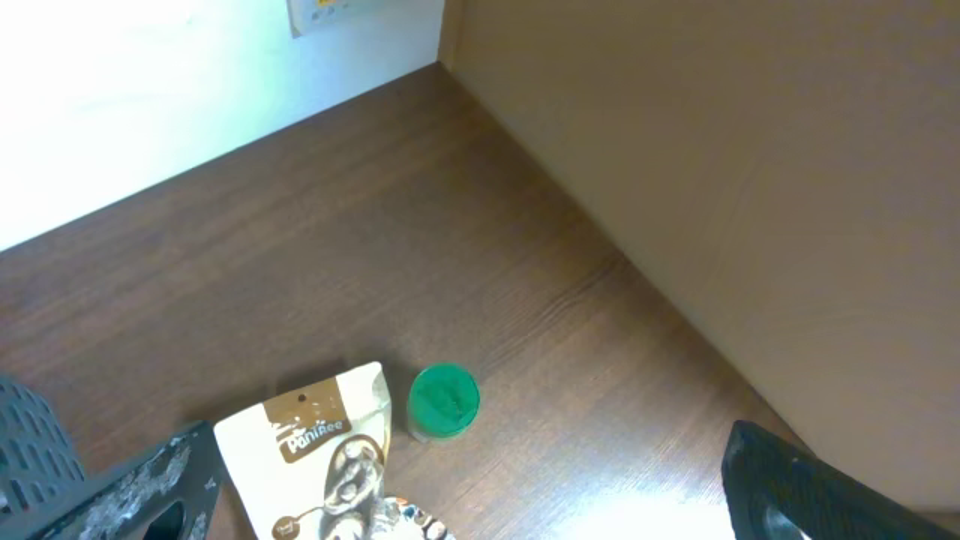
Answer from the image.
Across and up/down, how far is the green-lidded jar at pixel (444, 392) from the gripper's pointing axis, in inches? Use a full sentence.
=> To center the green-lidded jar at pixel (444, 392) on the tool axis, the gripper moves 1.2 in to the left and 8.7 in down.
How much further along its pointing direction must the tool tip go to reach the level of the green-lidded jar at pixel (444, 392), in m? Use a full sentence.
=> The remaining forward travel before the fingers are even with the green-lidded jar at pixel (444, 392) is 0.292 m.
